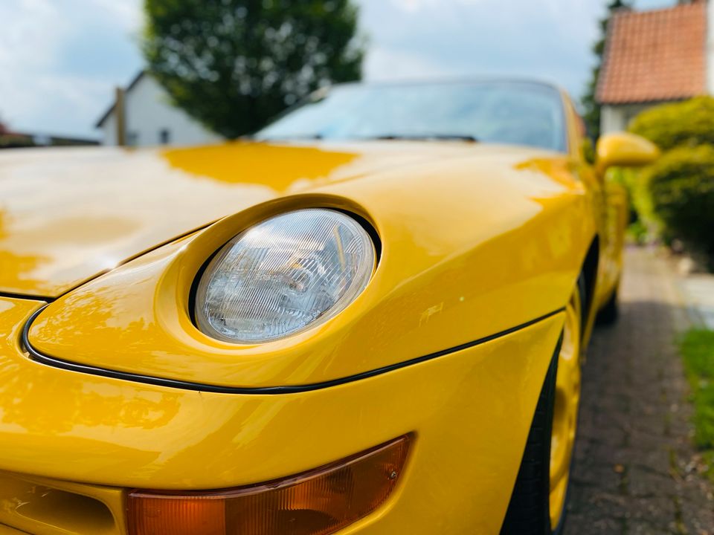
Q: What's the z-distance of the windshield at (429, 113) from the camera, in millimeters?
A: 3382 mm
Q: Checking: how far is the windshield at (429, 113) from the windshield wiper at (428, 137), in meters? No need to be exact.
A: 0.36 m
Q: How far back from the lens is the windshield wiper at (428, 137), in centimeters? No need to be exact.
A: 305 cm
